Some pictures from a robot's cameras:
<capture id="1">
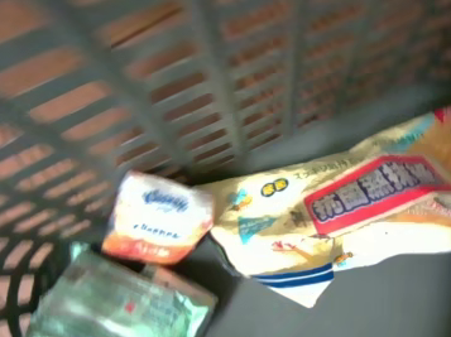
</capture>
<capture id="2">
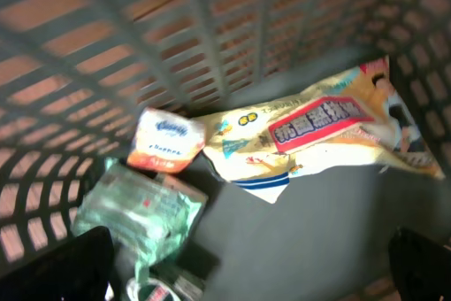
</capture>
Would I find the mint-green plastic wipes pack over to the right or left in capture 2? Left.
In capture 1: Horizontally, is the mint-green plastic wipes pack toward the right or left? Left.
